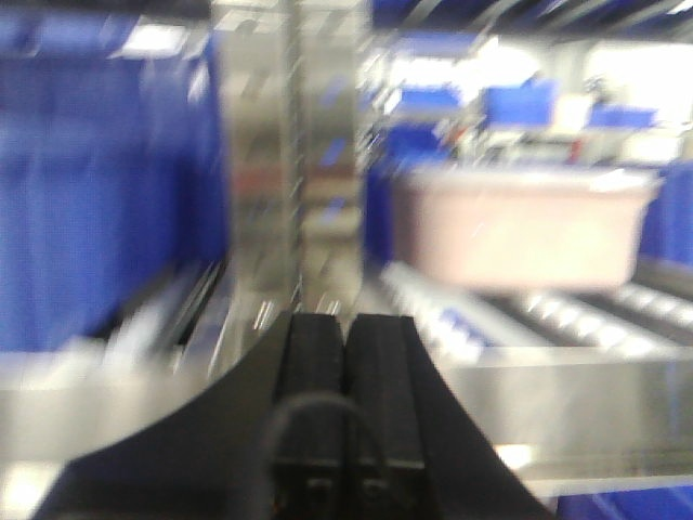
Question: how far behind the point at (237, 404), depth-wise, is the point at (519, 224)? Round it. Spell it out.
Answer: twenty-two inches

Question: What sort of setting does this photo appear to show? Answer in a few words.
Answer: An industrial or warehouse-like indoor space

Question: How far away from the viewer does the point at (569, 384) sit? Round it. Spell it out.
Answer: fourteen inches

Question: Could you estimate how far the point at (21, 144) is from the camera? Round it. Spell it out.
Answer: twelve inches

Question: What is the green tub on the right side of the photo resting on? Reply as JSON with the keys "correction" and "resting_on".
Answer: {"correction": "The tub on the right is pale pink or peach, not green.", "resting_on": "a row of light-coloured bars or rollers"}

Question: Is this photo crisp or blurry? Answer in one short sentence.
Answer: The photo is blurry, with the background out of focus.

